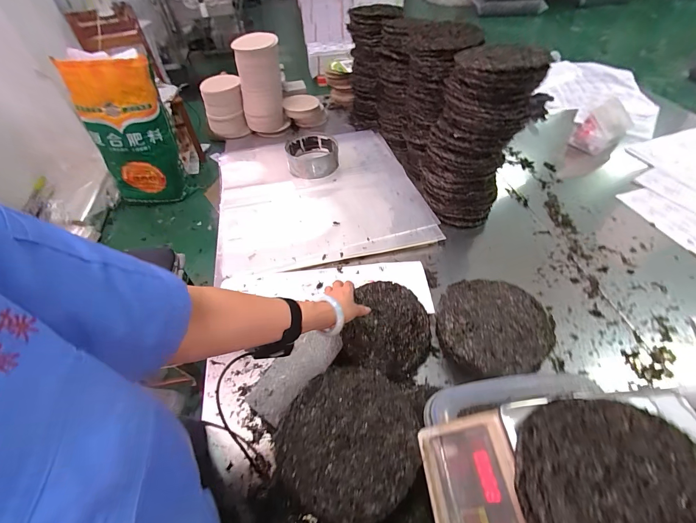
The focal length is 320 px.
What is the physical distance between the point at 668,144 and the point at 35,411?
1.853 meters

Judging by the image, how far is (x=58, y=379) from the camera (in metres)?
0.183

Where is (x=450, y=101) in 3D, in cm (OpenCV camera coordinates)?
(26.0, -40.7, 81.8)

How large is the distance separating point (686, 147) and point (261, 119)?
1652 millimetres

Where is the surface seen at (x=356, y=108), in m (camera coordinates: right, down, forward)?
(0.037, -0.693, 1.457)

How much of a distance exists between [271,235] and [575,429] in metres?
0.836

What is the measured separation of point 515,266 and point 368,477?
2.262 feet

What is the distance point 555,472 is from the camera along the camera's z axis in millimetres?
331

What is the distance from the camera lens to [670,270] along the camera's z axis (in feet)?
2.839

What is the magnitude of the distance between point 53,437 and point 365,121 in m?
1.456

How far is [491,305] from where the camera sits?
66.4cm

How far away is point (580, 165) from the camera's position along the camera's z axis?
1312 mm

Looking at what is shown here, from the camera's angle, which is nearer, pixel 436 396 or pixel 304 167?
pixel 436 396

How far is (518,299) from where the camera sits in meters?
0.673

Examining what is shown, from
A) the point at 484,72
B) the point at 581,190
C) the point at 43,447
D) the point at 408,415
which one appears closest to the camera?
the point at 43,447

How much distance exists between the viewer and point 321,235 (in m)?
0.977

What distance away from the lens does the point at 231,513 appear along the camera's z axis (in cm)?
56.7

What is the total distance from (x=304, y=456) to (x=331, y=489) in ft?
0.178

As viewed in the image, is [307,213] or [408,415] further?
[307,213]

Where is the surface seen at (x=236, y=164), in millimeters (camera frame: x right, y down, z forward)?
(-421, -365, 1218)

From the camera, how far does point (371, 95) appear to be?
1.351m

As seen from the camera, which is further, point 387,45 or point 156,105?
point 156,105

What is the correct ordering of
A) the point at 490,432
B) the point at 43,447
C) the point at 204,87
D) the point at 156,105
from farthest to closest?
the point at 156,105 → the point at 204,87 → the point at 490,432 → the point at 43,447
